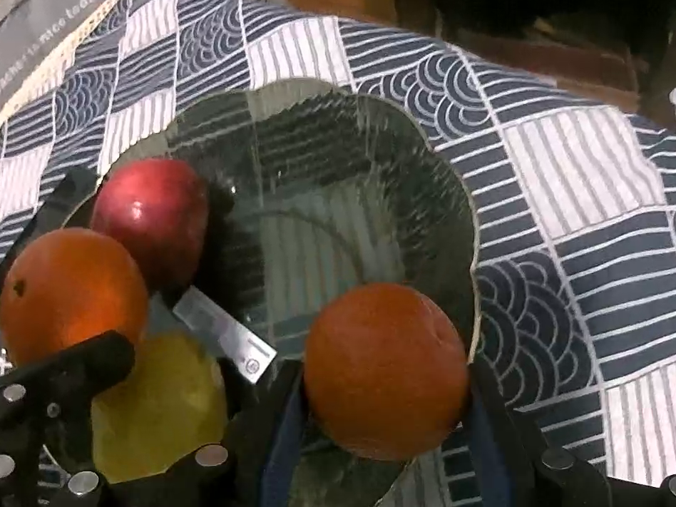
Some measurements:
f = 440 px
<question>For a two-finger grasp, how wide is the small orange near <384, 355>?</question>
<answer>Around 0.040 meters.</answer>
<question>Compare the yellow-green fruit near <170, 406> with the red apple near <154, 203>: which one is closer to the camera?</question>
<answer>The yellow-green fruit.</answer>
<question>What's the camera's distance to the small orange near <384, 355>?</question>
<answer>Around 0.099 meters.</answer>
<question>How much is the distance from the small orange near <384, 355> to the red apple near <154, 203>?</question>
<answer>Around 0.158 meters.</answer>
